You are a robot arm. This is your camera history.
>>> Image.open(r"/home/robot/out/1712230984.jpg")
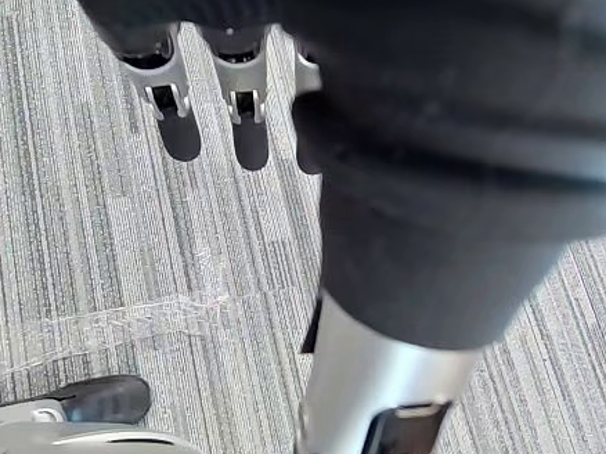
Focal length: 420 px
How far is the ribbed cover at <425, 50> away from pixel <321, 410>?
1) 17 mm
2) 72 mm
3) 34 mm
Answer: 2
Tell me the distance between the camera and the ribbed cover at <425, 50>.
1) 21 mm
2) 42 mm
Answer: 2
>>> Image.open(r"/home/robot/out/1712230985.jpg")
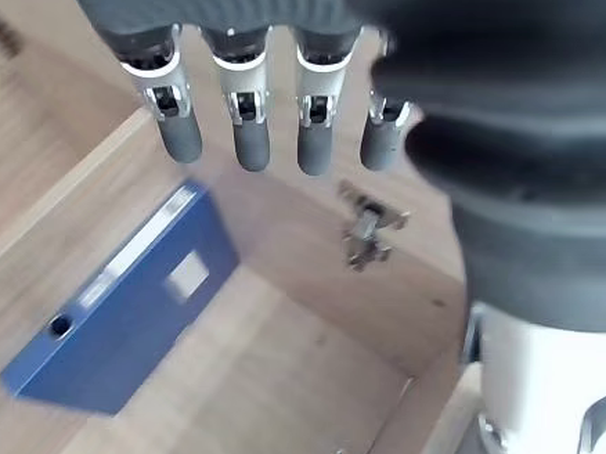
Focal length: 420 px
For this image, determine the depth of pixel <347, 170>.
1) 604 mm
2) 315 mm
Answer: 2
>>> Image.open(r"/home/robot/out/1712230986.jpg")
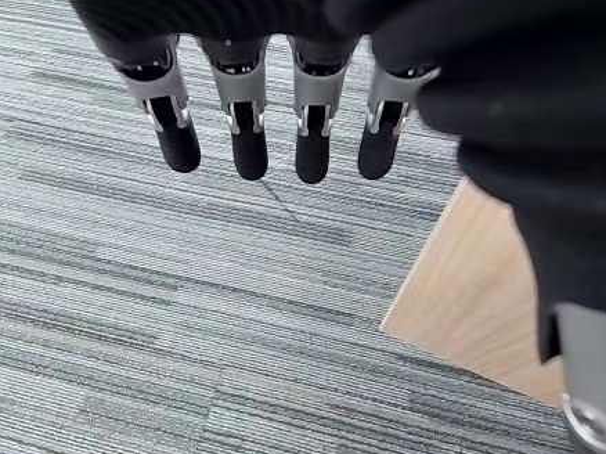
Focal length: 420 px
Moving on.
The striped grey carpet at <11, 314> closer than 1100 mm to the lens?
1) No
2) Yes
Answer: 2
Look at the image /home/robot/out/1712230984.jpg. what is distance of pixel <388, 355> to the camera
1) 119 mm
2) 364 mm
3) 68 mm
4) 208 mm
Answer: 3
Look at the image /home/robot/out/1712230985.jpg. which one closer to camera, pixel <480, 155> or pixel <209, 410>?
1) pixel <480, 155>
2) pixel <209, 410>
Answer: 1
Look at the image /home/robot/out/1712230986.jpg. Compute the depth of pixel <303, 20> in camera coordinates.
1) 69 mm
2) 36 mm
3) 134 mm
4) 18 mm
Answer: 1
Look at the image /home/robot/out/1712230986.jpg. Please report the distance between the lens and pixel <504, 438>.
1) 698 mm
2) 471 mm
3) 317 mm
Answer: 2
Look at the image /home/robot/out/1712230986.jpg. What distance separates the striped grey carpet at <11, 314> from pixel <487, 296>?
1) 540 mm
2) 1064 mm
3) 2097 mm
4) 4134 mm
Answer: 1
